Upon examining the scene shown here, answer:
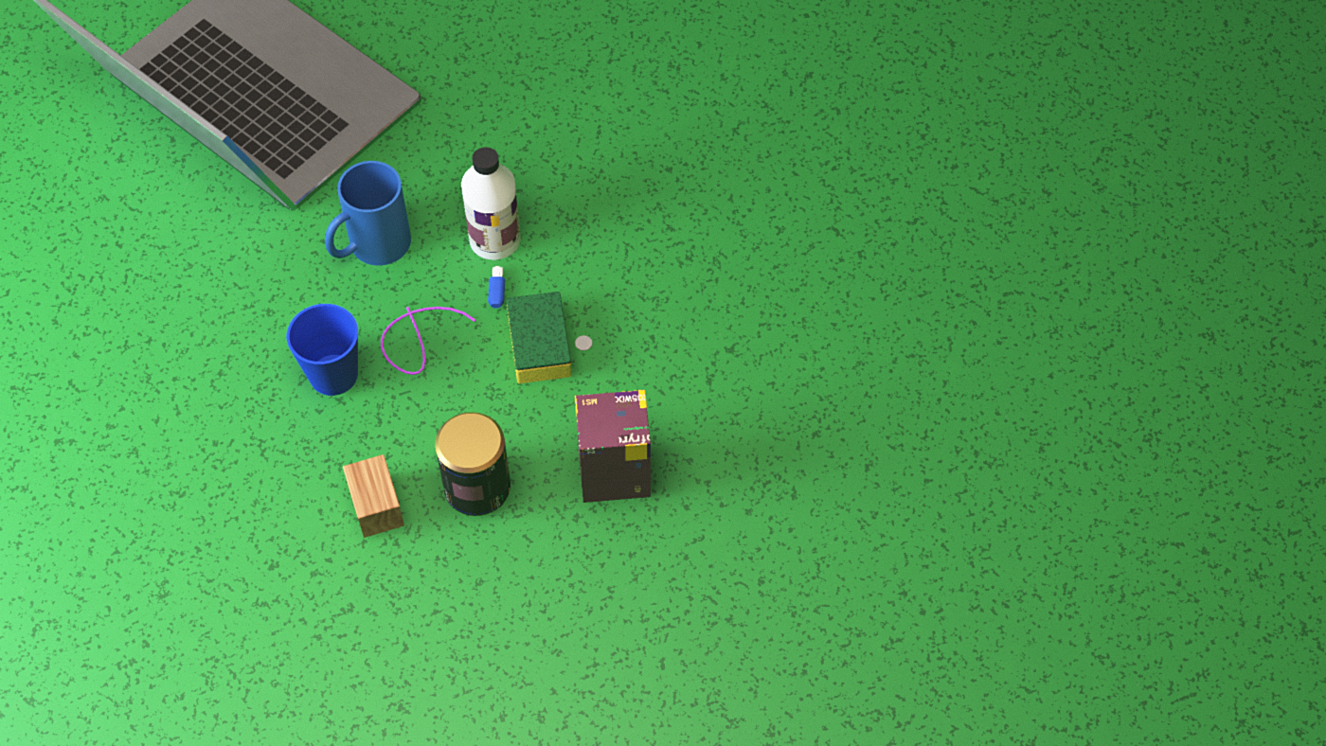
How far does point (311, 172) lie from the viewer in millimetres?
2340

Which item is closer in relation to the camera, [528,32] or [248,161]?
[248,161]

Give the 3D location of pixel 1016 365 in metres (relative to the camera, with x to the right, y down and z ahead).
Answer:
(0.410, -0.008, 2.219)

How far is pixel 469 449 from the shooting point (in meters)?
2.03

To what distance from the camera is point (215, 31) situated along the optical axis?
8.043 ft

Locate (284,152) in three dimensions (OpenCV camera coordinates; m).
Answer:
(-0.465, -0.270, 2.353)

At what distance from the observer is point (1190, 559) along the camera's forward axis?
2.09m

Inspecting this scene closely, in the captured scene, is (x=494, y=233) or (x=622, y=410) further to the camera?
(x=494, y=233)

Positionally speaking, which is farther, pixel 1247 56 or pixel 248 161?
pixel 1247 56

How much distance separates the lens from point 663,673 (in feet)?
6.63

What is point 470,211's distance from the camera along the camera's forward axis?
7.286ft

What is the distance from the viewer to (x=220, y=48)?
7.996 ft

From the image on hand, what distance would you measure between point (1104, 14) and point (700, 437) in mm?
825

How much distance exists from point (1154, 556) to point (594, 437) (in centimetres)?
62.8

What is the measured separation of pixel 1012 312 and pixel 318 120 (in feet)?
2.90

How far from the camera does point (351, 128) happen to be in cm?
237.5

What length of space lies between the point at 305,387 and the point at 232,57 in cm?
49.8
